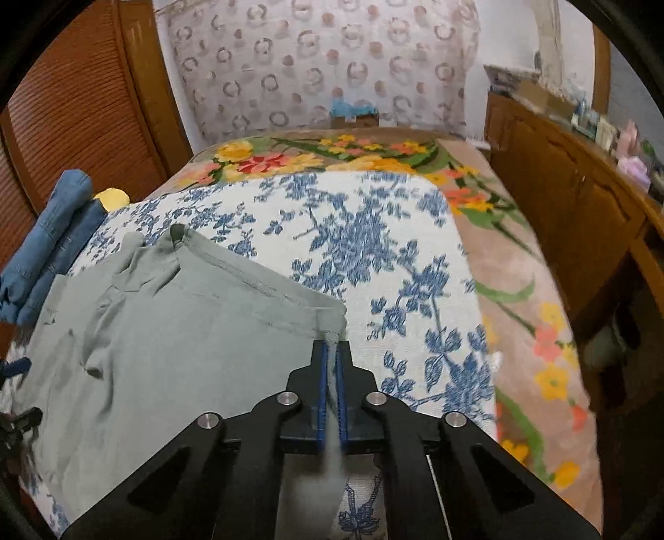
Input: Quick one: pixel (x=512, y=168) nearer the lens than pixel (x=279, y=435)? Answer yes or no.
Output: No
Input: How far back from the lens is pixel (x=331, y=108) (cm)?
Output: ~152.8 centimetres
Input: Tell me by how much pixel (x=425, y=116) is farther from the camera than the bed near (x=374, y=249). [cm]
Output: ~125.0 centimetres
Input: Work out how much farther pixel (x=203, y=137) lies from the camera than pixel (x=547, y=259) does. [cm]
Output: ~81.4 centimetres
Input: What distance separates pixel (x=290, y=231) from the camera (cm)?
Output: ~22.4 centimetres
